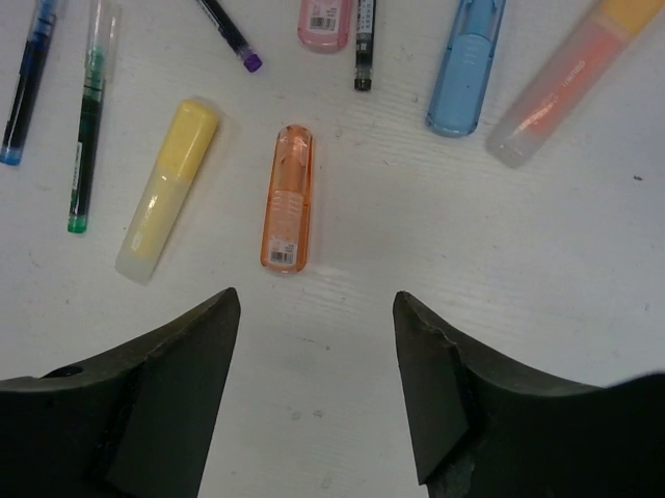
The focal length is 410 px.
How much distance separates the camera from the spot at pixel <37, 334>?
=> 29.1 cm.
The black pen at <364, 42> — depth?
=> 21.6 cm.
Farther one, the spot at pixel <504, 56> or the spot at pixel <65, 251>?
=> The spot at pixel <65, 251>.
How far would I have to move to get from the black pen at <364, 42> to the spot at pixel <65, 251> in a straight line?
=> 23.5 cm.
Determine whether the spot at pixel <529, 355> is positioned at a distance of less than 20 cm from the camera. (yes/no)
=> No.
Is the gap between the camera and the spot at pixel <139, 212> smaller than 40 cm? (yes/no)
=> Yes.
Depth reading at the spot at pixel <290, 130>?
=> 23.0 cm.
